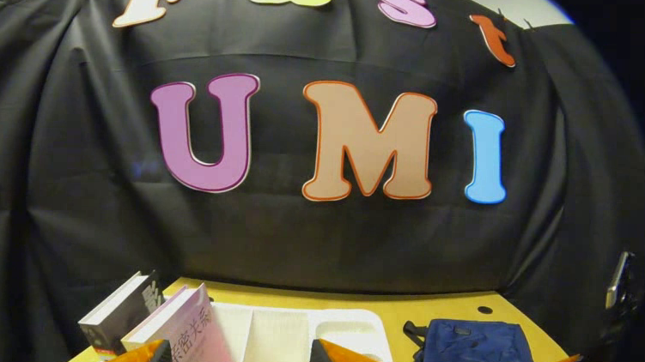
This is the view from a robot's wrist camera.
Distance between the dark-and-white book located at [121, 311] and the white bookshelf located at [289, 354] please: Just about 250 millimetres.
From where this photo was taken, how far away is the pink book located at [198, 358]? That's 225 millimetres.
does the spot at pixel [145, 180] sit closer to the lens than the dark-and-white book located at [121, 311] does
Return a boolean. False
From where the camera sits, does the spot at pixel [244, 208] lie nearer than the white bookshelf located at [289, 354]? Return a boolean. False
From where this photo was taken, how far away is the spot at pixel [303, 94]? About 572 millimetres.
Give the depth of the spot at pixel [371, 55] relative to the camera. It's 578 millimetres away.
